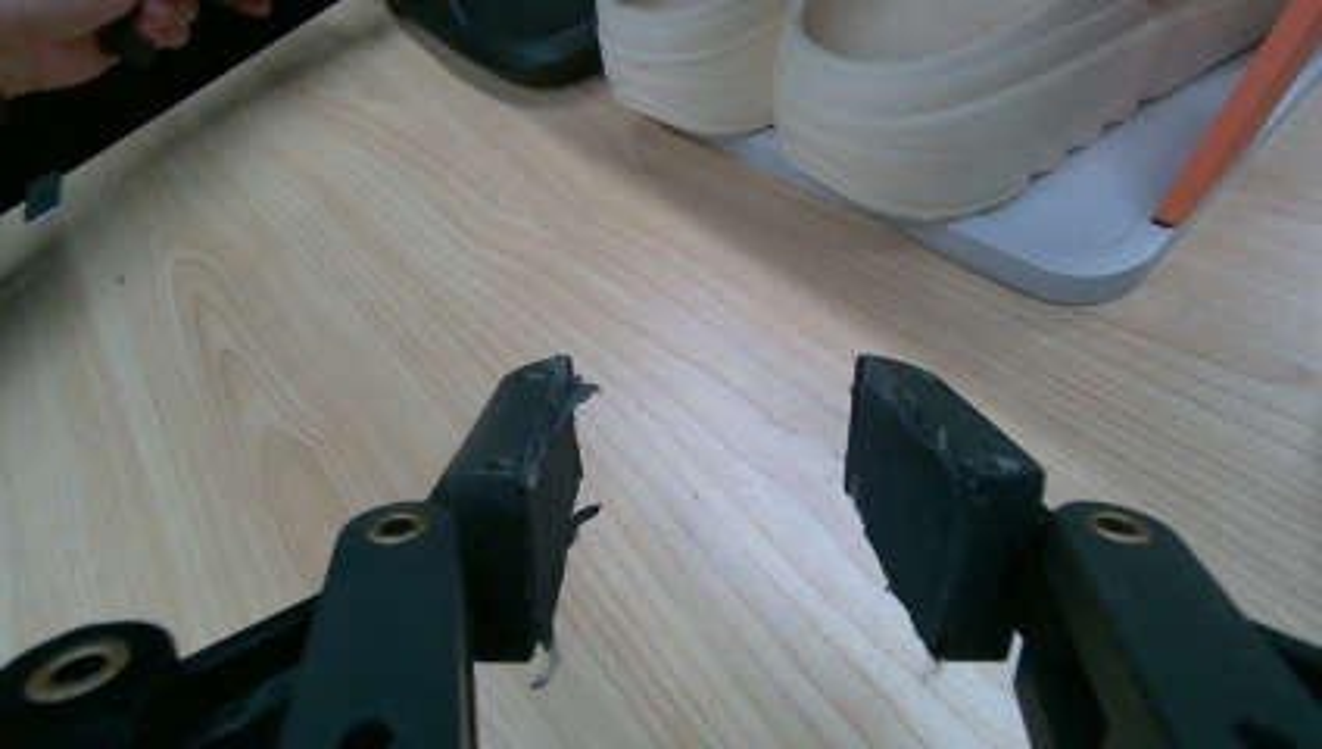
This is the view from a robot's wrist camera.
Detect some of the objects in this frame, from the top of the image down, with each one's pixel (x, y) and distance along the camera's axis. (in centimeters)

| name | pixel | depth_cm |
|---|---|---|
| beige slipper | [696, 67] | 23.4 |
| beige slipper | [921, 110] | 18.3 |
| orange stick | [1189, 179] | 18.3 |
| white shoe rack | [1083, 232] | 19.8 |

